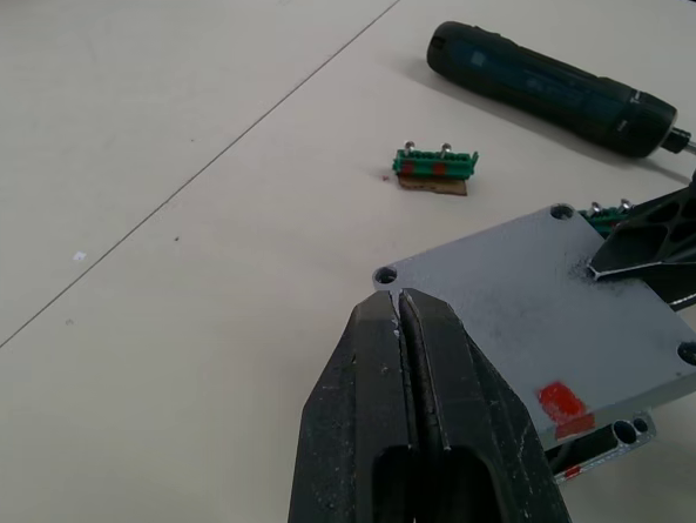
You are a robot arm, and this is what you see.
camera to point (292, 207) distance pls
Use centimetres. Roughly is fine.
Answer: roughly 25 centimeters
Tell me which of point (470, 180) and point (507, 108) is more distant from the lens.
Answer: point (507, 108)
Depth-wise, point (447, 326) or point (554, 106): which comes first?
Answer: point (447, 326)
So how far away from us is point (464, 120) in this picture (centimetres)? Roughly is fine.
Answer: roughly 32 centimeters
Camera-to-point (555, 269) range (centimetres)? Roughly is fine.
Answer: roughly 14 centimeters
